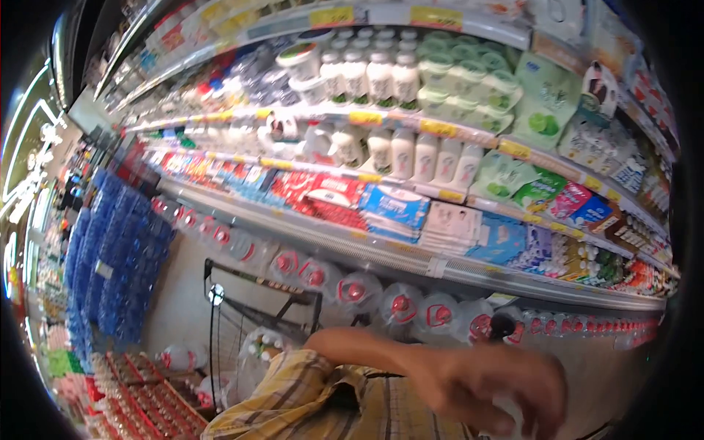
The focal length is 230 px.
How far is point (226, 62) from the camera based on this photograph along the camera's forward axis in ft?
2.326

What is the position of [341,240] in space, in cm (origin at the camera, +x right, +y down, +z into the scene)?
(-1.6, 14.5, 123.2)

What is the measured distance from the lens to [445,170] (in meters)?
0.696

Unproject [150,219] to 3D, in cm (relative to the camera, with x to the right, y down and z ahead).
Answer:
(-187.7, 6.2, 157.7)

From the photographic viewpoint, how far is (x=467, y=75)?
353 millimetres

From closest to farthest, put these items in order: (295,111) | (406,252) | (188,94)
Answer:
(295,111), (188,94), (406,252)

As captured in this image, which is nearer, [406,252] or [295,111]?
[295,111]

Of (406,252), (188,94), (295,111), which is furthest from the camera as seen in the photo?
(406,252)

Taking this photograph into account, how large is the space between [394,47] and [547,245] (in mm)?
935

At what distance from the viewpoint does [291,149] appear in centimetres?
86.5

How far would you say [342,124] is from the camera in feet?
2.260

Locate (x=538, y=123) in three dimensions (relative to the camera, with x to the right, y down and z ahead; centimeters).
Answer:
(45.7, -21.3, 34.8)

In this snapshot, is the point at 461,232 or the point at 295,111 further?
the point at 461,232

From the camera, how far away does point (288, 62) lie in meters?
0.445

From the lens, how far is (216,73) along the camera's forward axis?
660mm

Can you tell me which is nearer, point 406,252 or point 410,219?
point 410,219

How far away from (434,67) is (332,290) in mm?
1067

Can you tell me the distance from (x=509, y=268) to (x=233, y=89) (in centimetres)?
144.0

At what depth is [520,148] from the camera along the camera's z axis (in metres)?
0.427

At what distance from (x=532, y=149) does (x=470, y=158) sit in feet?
0.702

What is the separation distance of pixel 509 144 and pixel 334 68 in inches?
18.88

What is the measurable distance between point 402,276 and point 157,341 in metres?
2.506

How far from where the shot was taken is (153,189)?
5.537ft
